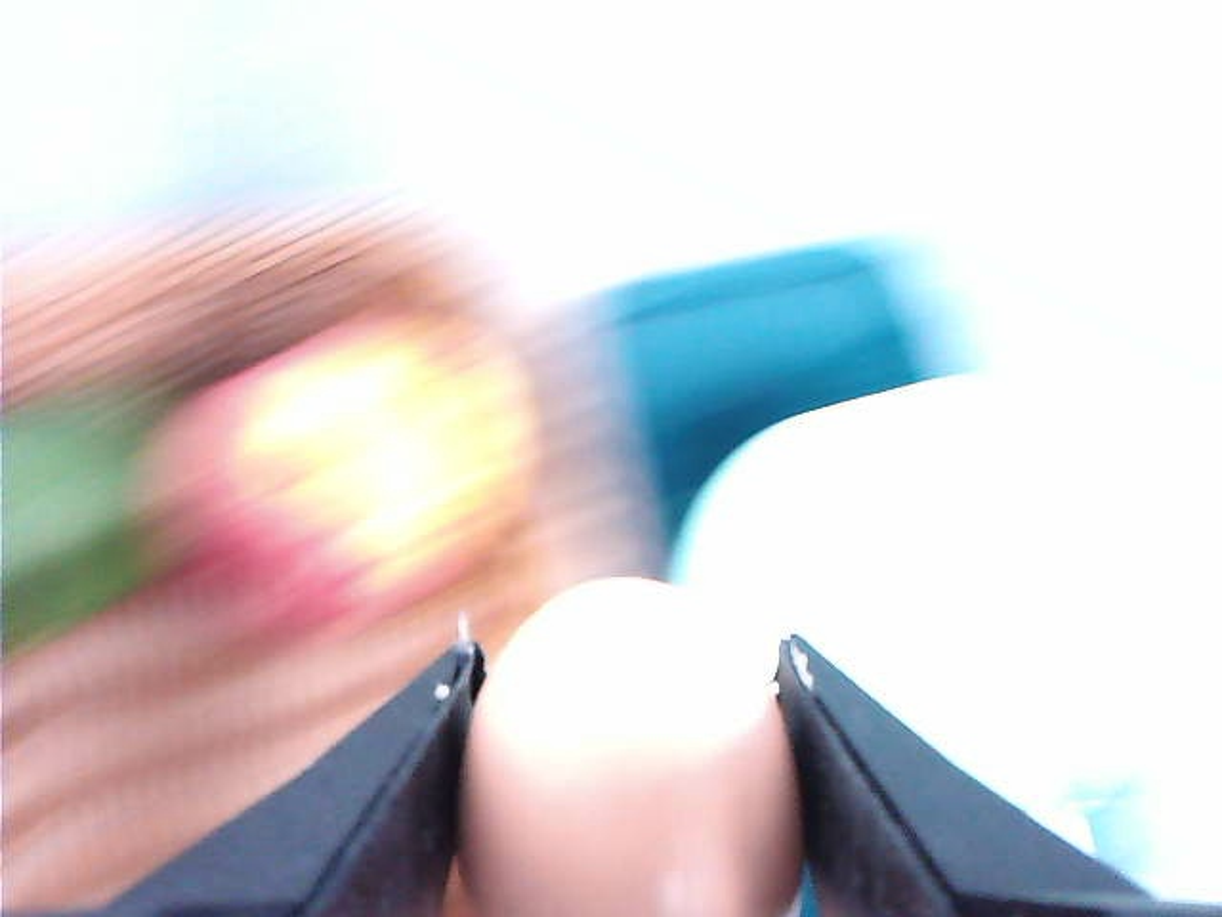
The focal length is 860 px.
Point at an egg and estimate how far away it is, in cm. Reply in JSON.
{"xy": [631, 755], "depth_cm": 9.6}
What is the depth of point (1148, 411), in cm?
38.8
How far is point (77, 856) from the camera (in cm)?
21.3
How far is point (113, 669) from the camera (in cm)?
22.8
